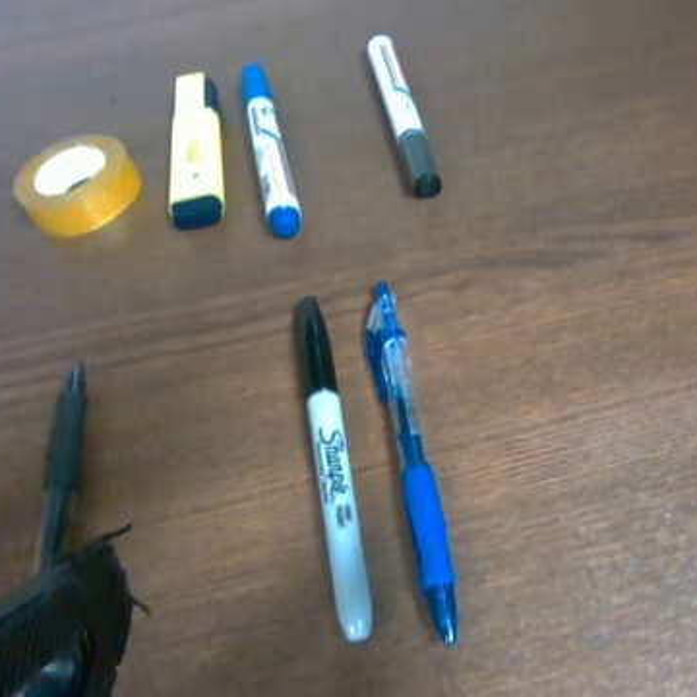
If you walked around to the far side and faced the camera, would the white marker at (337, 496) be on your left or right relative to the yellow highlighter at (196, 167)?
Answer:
Left.
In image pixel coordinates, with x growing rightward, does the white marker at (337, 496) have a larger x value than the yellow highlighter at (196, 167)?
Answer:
Yes.
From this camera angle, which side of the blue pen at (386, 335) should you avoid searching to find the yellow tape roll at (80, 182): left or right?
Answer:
Right.
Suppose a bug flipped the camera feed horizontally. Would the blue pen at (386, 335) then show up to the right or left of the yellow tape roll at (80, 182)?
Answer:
Left.
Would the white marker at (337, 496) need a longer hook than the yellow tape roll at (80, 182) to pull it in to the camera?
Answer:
No.
